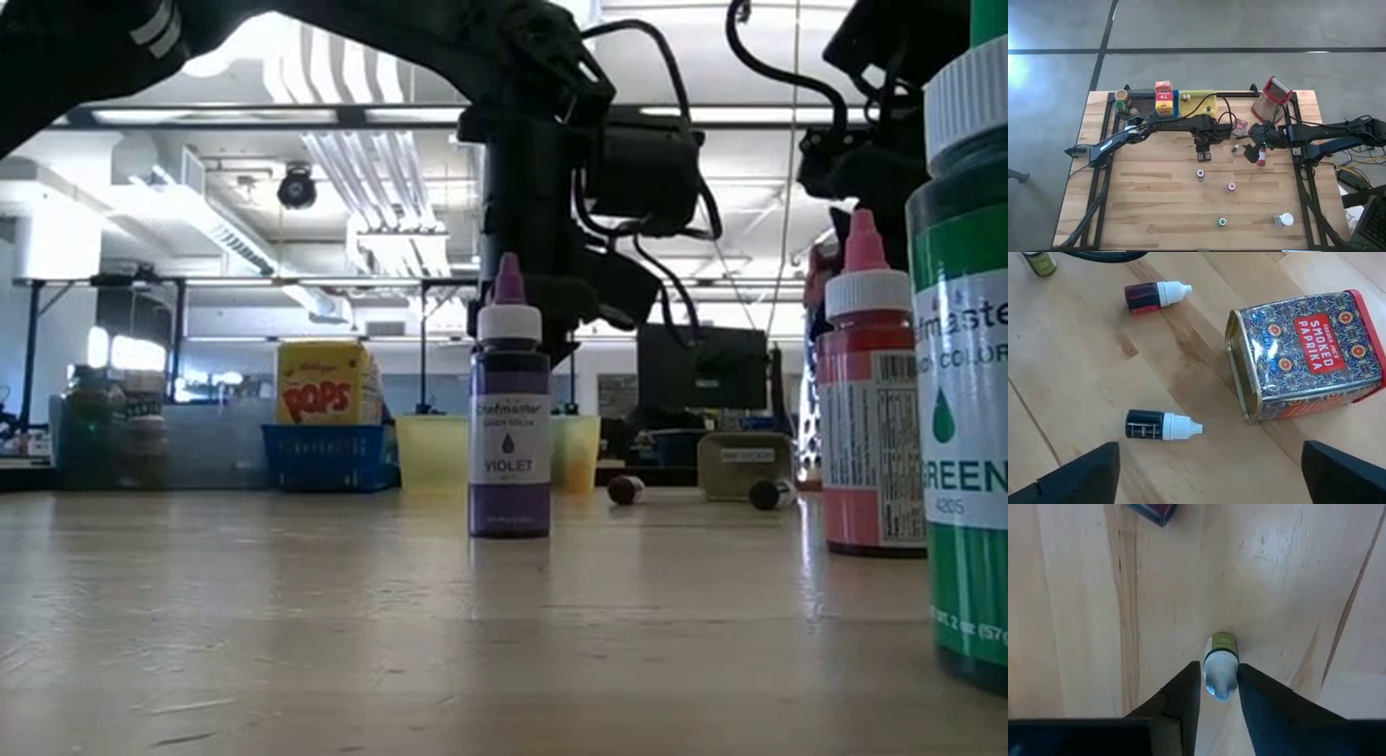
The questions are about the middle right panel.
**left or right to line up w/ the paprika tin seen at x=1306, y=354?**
Right, no doubt.

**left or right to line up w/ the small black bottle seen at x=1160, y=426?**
Left, no doubt.

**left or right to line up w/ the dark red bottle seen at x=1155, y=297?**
Left, no doubt.

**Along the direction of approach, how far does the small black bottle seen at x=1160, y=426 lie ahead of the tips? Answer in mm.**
Something like 84 millimetres.

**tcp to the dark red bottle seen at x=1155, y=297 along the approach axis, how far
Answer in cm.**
Around 14.3 centimetres to go.

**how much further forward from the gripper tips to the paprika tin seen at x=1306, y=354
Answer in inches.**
About 3.4 inches, forward only.

